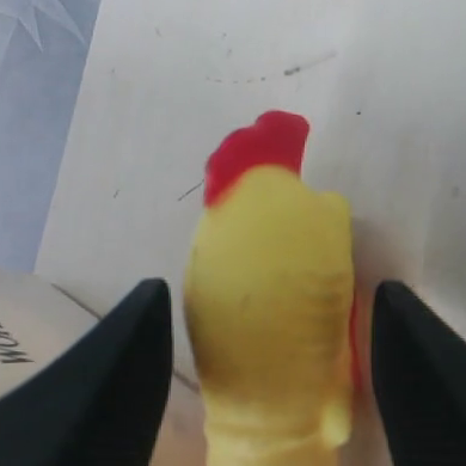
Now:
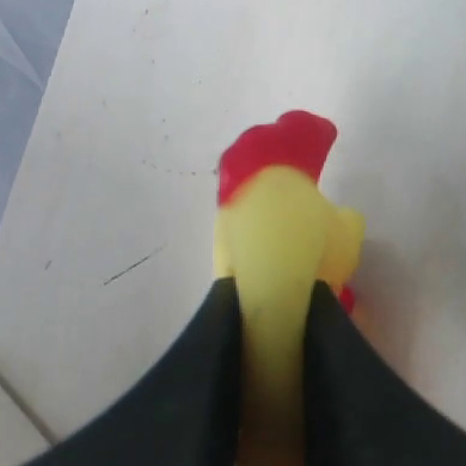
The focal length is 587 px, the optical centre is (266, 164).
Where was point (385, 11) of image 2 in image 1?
out of view
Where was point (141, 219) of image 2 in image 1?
[210, 134]
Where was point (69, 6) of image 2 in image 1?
out of view
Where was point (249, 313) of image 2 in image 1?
moved
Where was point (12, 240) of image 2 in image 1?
[76, 177]
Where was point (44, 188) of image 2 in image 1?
[104, 122]
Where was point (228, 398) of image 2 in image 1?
on the gripper
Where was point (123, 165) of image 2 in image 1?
[185, 86]
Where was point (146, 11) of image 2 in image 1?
out of view
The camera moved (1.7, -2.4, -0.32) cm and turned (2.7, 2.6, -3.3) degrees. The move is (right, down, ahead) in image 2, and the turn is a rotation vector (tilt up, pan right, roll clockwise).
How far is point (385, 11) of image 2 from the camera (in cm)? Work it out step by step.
In image 1: out of view, so can't triangulate
Depth by eye ≈ 17.7 cm
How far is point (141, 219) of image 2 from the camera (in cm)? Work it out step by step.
In image 1: (210, 134)
Lens distortion: small
Without the rotation = (210, 134) rotated by (-2.7, -2.6, 3.3) degrees = (184, 158)
Parallax in y = 158 - 219 = -61 px
Pixels from centre = 158 - 164 = -6 px
Depth = (focal length · move down - pixels from centre · move ahead) / parallax = (587 · (-2.4) - (-6) · (-0.32)) / (-61) = (-1408.8 - 1.92) / (-61) = -1410.72 / (-61) = 23.1 cm
